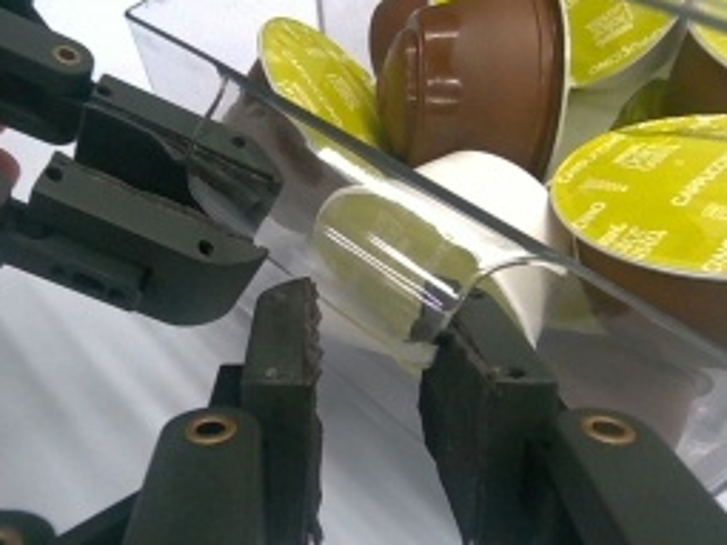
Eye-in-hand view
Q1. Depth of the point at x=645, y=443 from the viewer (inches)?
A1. 2.6 inches.

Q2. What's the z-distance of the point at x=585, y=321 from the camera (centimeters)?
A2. 9.1 centimeters.

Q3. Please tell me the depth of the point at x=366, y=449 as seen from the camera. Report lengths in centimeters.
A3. 17.8 centimeters.

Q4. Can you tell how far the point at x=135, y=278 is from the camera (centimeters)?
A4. 10.4 centimeters.

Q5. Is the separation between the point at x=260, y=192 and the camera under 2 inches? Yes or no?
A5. No.

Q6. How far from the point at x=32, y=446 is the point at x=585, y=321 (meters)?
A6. 0.168 meters.

